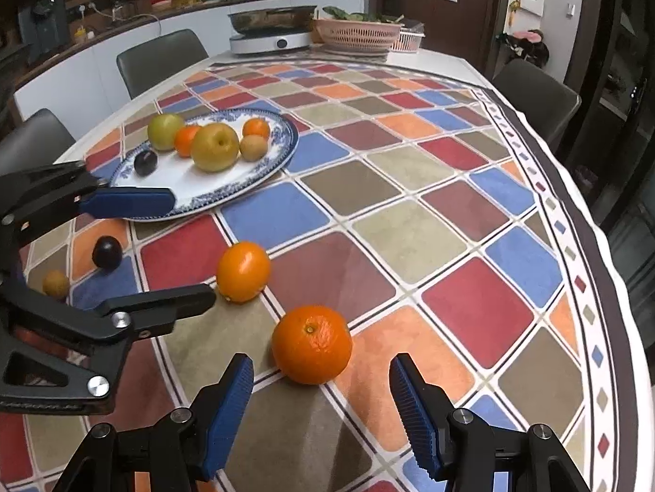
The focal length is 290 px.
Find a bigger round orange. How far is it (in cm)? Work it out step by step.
Position in the image: (311, 344)
Edge pixels: (270, 345), (352, 345)
Apparent size = 352 − 270 = 82 px
Real size ≈ 4.0 cm
Distance = focal length × real size / apparent size = 290 × 4.0 / 82 = 14.1 cm
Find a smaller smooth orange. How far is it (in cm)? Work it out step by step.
Position in the image: (243, 271)
Edge pixels: (235, 304), (250, 242)
Apparent size = √((250 − 235)² + (304 − 242)²) = 64 px
Real size ≈ 3.7 cm
Distance = focal length × real size / apparent size = 290 × 3.7 / 64 = 16.8 cm
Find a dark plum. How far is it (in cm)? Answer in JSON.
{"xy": [146, 162], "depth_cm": 25.2}
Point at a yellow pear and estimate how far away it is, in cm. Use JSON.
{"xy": [214, 147], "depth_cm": 22.7}
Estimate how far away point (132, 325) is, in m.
0.092
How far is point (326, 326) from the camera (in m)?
0.133
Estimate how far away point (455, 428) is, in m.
0.071
